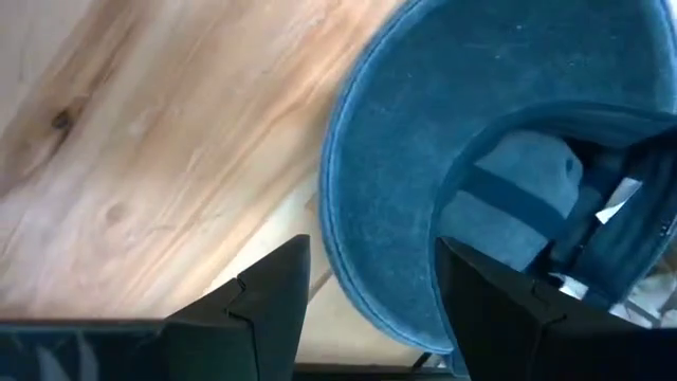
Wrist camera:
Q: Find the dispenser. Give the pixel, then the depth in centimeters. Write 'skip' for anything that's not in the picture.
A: skip
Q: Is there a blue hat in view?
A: Yes
